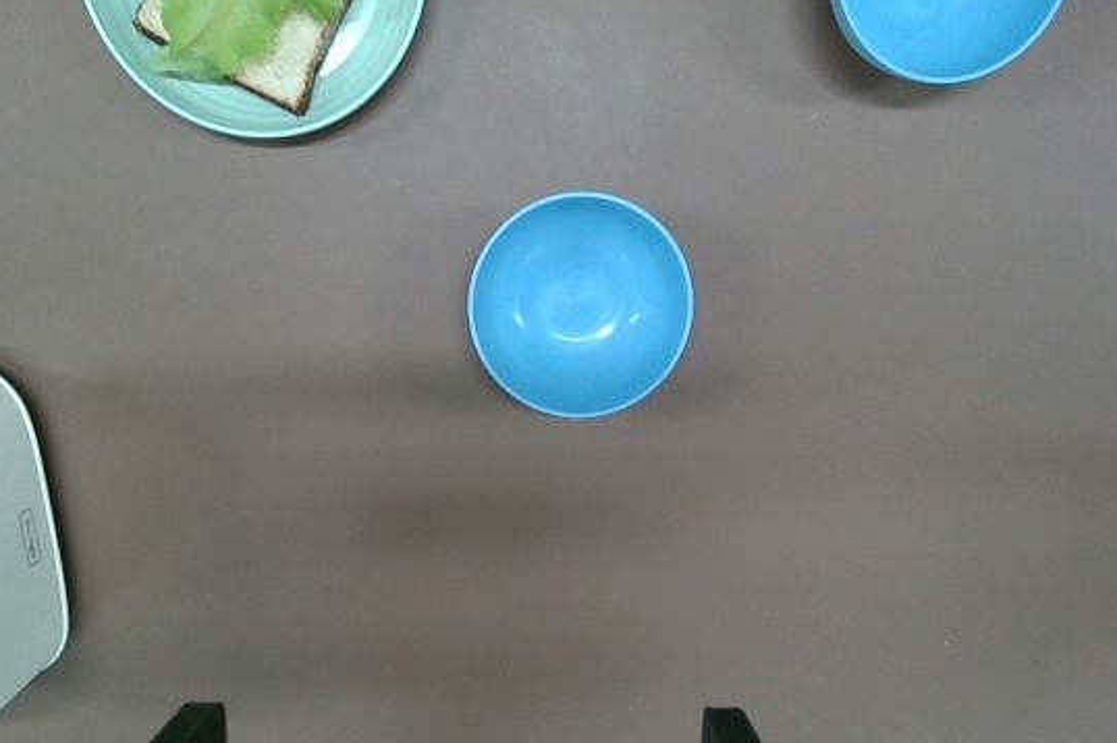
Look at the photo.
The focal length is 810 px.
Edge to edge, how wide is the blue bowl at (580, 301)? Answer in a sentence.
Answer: The true width of the blue bowl at (580, 301) is 13.3cm.
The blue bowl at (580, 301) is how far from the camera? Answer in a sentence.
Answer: The distance from the camera to the blue bowl at (580, 301) is 51.3cm.
